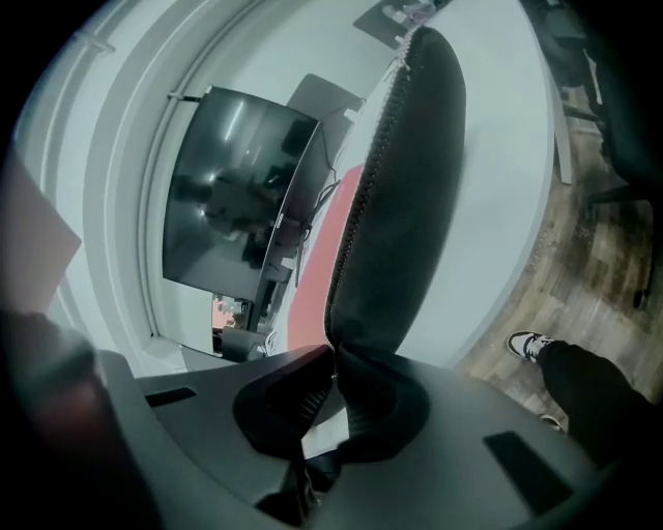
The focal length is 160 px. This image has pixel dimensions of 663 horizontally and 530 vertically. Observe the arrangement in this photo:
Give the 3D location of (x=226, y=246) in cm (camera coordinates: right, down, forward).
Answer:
(-33.2, -6.3, 42.8)

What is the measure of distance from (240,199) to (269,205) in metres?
0.086

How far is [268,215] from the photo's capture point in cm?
43.1

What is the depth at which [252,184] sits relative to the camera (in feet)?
1.253

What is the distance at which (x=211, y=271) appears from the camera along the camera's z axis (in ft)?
1.452

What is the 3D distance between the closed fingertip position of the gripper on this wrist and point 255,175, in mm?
459

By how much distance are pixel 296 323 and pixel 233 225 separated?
335mm

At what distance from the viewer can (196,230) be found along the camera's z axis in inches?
14.93

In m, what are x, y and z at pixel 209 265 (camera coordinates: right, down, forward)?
(-0.403, -0.006, 0.433)

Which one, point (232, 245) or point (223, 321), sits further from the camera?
point (223, 321)

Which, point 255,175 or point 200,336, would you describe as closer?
point 255,175

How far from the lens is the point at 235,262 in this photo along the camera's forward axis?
1.498 feet

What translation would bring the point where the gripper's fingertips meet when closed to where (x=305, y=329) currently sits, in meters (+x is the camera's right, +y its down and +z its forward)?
(-0.052, 0.073, 0.196)

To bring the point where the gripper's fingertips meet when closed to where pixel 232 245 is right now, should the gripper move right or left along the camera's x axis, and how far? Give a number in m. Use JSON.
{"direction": "left", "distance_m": 0.305}

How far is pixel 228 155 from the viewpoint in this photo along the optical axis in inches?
12.94

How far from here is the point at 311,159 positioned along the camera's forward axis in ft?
1.607

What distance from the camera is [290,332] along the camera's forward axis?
39.6cm

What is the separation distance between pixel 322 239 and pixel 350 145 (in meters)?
0.328

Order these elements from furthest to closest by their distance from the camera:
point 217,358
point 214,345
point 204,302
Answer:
point 214,345 → point 204,302 → point 217,358

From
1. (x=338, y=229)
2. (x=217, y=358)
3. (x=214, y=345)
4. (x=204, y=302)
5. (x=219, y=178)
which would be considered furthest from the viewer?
(x=214, y=345)

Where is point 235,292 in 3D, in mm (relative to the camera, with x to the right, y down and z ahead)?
(-345, 88, 496)

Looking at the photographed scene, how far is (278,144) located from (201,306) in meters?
1.174

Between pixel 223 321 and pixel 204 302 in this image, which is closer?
pixel 204 302

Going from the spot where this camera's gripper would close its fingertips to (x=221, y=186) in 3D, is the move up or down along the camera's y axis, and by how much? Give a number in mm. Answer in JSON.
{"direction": "up", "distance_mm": 278}

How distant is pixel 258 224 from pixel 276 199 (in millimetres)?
90

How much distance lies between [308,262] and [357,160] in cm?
28.5

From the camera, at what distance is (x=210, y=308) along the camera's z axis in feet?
3.124
